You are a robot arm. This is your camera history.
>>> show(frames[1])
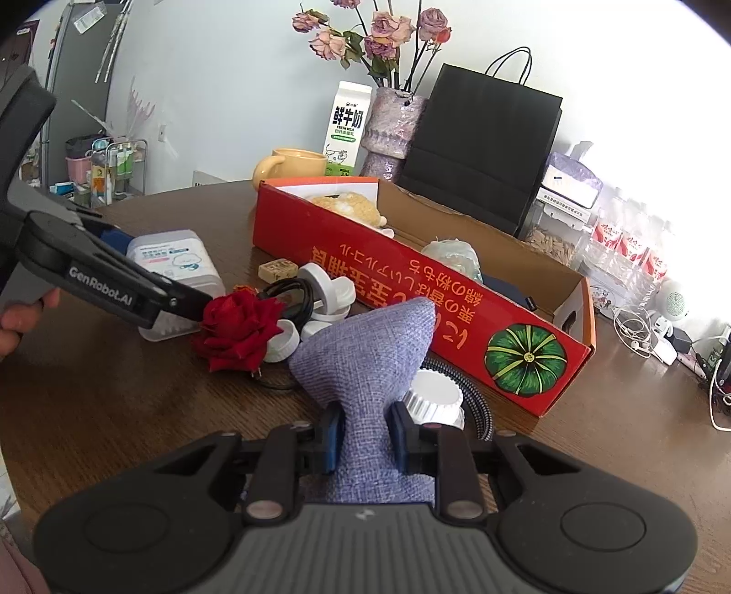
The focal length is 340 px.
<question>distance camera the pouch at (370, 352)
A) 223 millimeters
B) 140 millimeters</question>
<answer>B</answer>
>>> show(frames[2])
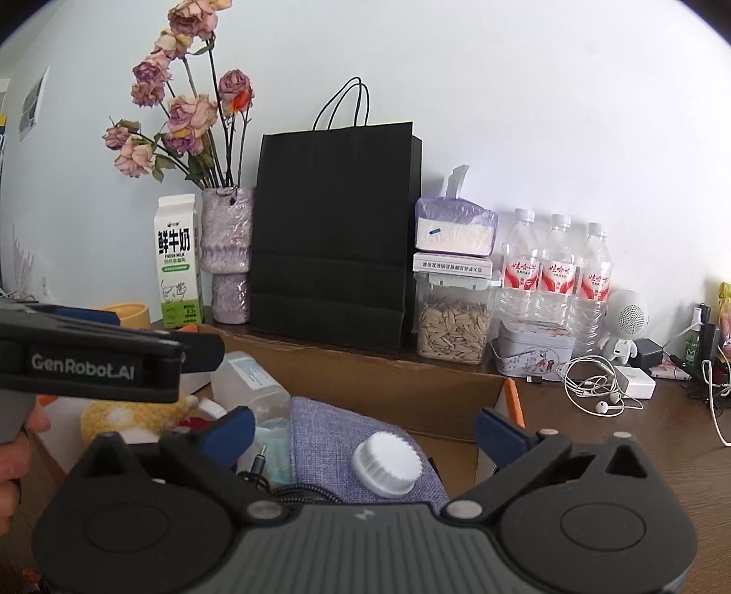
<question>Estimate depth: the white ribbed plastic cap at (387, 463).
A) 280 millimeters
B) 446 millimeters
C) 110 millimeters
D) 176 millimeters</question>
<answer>D</answer>
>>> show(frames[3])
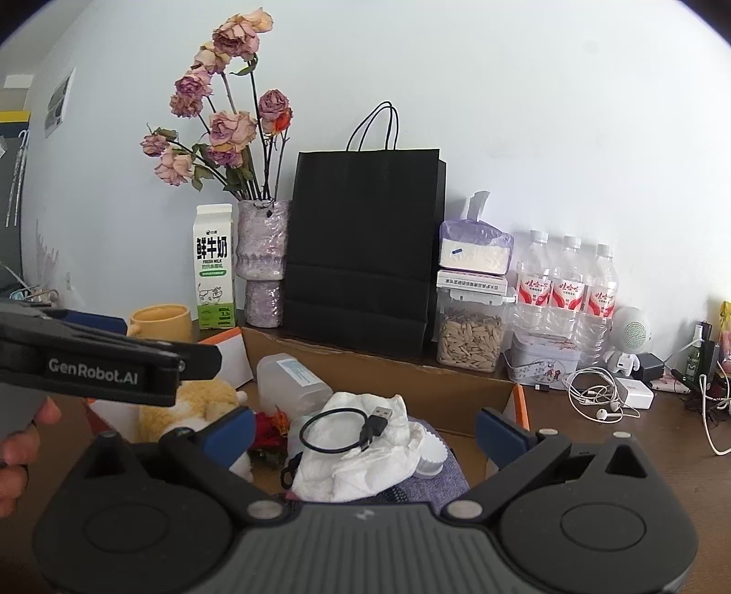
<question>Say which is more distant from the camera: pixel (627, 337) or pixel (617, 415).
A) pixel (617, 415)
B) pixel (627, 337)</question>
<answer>B</answer>
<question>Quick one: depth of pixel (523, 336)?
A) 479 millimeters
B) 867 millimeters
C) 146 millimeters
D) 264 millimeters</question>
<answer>A</answer>
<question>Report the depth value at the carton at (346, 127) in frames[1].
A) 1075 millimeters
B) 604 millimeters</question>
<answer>B</answer>
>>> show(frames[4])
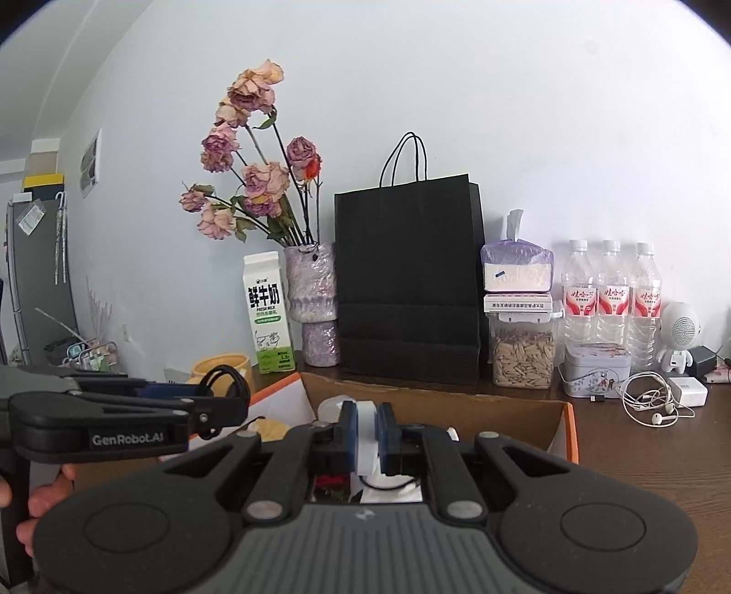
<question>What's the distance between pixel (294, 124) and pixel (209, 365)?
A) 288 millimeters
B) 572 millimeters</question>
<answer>B</answer>
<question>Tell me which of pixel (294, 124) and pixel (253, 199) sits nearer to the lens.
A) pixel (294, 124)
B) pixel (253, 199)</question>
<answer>B</answer>
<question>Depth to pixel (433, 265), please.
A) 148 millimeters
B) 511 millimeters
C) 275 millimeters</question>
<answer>B</answer>
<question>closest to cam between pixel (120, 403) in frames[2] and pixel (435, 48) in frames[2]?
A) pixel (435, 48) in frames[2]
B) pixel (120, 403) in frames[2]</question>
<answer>B</answer>
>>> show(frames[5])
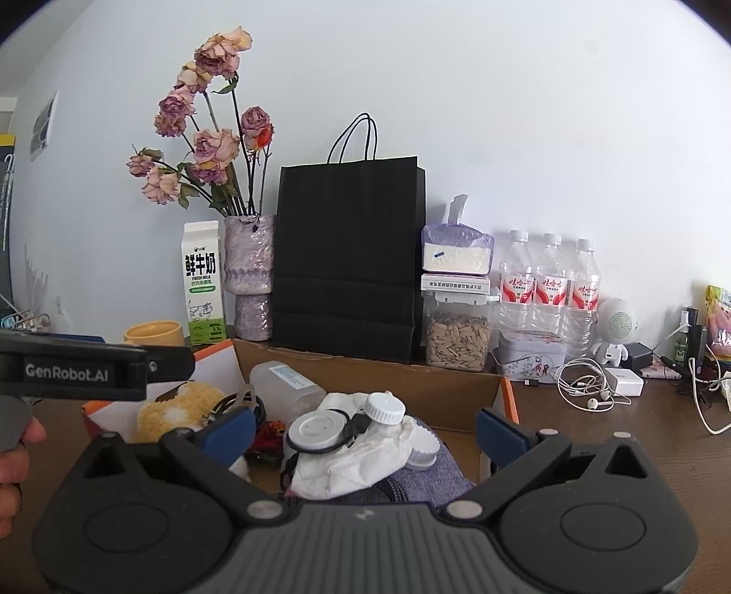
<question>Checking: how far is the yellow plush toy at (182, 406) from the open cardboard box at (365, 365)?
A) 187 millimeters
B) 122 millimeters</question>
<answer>A</answer>
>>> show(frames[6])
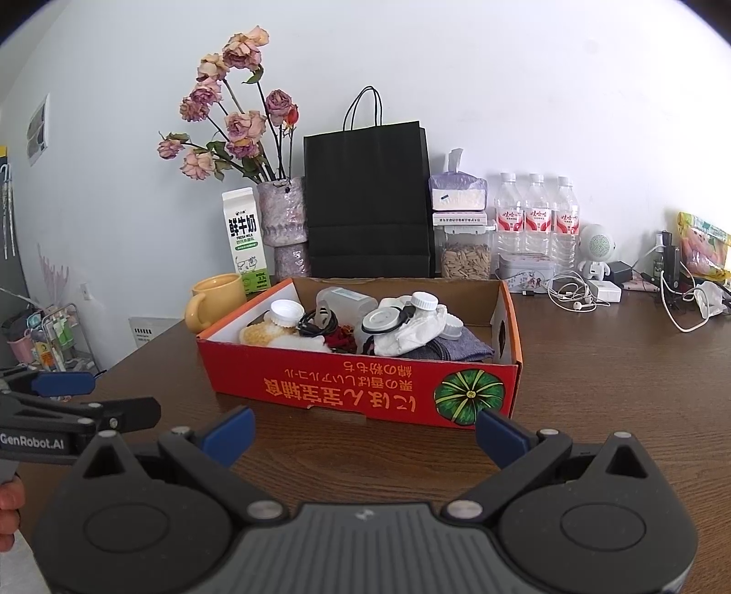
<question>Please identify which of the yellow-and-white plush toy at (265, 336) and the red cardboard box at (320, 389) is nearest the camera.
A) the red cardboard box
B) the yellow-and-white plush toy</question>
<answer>A</answer>
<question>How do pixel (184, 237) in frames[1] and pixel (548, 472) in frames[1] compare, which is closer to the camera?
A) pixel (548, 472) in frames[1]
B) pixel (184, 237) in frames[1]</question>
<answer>A</answer>
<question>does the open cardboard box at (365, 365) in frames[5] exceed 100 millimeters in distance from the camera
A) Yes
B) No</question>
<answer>A</answer>
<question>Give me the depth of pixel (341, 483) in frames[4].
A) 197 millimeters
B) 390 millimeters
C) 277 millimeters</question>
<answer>C</answer>
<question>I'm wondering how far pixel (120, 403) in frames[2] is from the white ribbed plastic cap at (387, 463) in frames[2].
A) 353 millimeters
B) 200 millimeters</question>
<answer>B</answer>
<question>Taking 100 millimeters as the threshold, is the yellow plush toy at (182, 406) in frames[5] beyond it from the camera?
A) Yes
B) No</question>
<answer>A</answer>
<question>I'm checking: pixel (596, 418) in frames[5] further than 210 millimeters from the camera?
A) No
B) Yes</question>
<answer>B</answer>
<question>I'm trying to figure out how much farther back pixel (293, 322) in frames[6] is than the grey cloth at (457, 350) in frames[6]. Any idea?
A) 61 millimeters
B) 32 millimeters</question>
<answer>A</answer>
